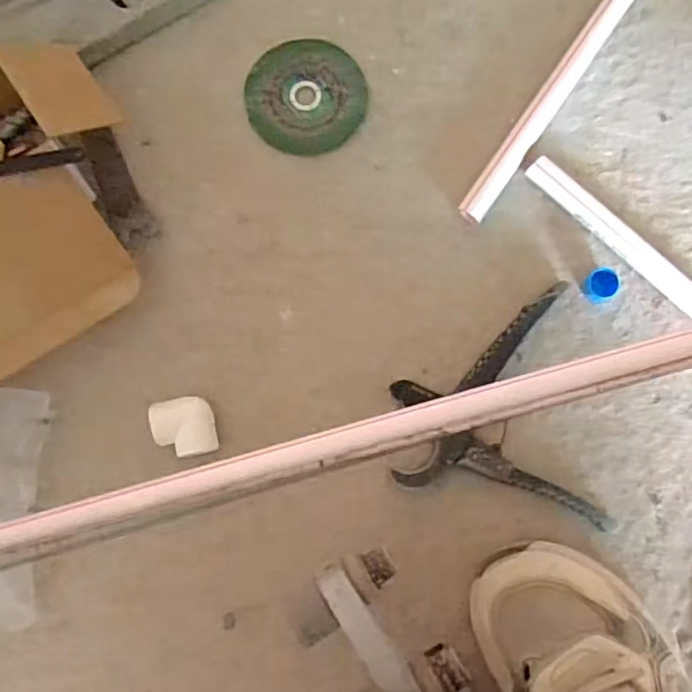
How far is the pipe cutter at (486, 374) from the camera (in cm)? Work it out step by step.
Edge pixels: (563, 280), (563, 506)
Physical size across the line of sight ≈ 16.7 cm
Size in pixels = 506 - 280 = 226 px
Focal length ≈ 670 px
Distance from the camera = focal length * physical size / size in pixels = 670 * 16.7 / 226 = 49.5 cm
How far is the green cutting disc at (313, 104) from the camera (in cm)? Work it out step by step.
Edge pixels: (243, 97), (369, 97)
Physical size across the line of sight ≈ 10.0 cm
Size in pixels = 369 - 243 = 126 px
Distance from the camera = focal length * physical size / size in pixels = 670 * 10.0 / 126 = 53.2 cm
